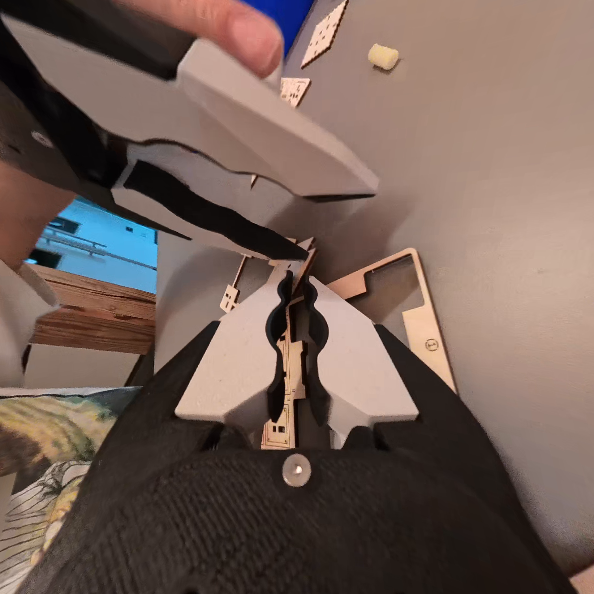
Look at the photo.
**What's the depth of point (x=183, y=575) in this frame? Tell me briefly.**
The estimated depth of point (x=183, y=575) from the camera is 3.8 cm.

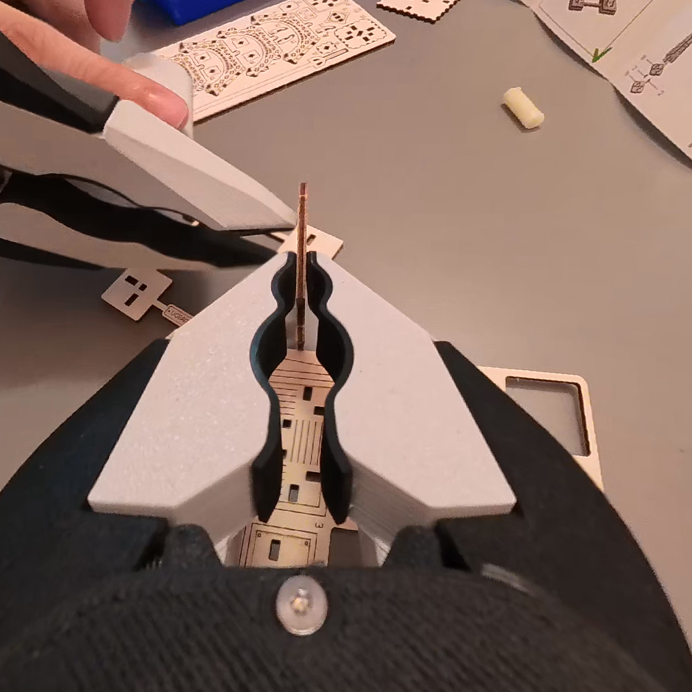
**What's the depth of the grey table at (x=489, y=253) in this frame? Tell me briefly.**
The estimated depth of the grey table at (x=489, y=253) from the camera is 20.6 cm.

